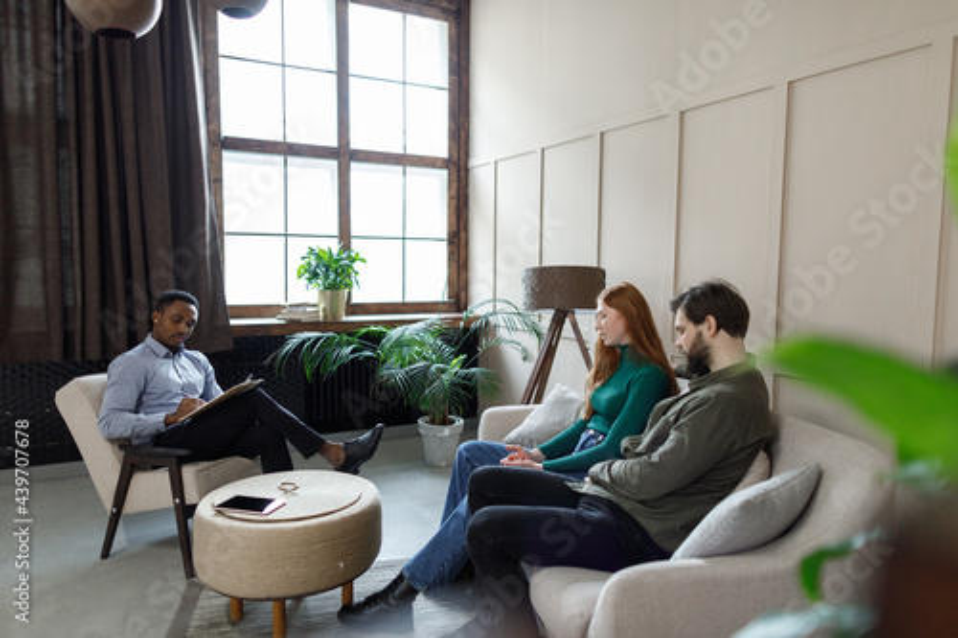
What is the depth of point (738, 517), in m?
1.673
